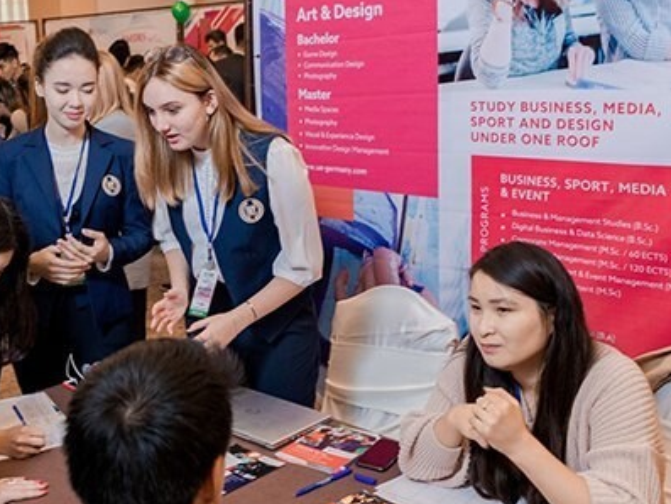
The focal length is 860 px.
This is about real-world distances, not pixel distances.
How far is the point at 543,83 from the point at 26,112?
4.48 meters

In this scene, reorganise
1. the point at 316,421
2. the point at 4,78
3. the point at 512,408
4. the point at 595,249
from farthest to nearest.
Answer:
the point at 4,78
the point at 595,249
the point at 316,421
the point at 512,408

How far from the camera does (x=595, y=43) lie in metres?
2.22

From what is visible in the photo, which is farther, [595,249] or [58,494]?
[595,249]

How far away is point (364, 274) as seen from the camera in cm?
290

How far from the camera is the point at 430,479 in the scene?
160 cm

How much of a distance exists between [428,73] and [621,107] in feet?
2.02

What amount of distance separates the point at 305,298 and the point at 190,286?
0.32 m

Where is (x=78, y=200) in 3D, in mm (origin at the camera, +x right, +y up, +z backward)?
(-718, 144, -2365)

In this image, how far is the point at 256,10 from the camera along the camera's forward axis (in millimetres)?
3104

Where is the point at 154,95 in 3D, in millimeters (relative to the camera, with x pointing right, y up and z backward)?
(-431, 372, -2018)

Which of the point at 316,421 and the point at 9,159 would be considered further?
the point at 9,159

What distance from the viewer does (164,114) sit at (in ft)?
6.63

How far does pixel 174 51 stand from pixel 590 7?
1.06m

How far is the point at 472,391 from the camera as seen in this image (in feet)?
5.43

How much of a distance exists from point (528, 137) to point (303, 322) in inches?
31.1

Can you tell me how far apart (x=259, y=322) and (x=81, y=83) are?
2.59 ft

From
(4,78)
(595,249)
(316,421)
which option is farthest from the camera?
(4,78)

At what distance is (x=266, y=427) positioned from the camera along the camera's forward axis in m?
1.86

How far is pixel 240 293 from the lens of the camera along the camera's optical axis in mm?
2182

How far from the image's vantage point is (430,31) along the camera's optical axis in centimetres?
257

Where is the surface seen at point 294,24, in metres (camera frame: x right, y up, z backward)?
(-0.14, 0.79, -2.96)

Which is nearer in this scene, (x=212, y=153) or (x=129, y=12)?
(x=212, y=153)
